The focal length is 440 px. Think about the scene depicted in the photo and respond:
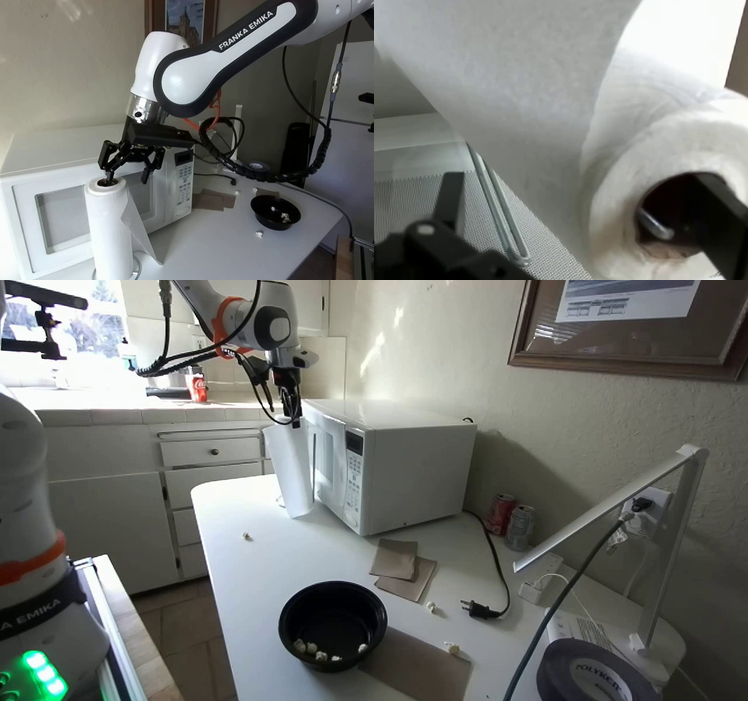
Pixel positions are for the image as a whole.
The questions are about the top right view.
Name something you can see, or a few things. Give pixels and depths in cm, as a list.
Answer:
- core (665,199): 16.7 cm
- silvery paper towel holder (506,209): 29.0 cm

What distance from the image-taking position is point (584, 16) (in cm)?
18.5

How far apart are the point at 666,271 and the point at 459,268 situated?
10.5cm

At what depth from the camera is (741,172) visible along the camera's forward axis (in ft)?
0.535

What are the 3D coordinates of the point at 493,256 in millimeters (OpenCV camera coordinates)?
(-15, 26, 97)

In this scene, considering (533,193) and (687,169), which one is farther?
(533,193)

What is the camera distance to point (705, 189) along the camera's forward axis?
6.09 inches

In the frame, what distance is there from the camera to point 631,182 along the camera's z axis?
0.153 meters

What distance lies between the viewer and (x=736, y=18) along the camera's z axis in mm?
507

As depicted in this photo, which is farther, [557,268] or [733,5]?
[733,5]

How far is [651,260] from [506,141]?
2.87 inches

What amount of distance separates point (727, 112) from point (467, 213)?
186 millimetres

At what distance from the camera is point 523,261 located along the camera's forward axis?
0.240 meters

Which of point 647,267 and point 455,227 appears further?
point 647,267

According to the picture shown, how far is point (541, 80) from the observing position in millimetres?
178

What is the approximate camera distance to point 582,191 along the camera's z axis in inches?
6.08

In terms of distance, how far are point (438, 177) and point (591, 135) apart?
0.206 metres

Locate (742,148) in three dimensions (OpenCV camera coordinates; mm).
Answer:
(59, 3, 158)
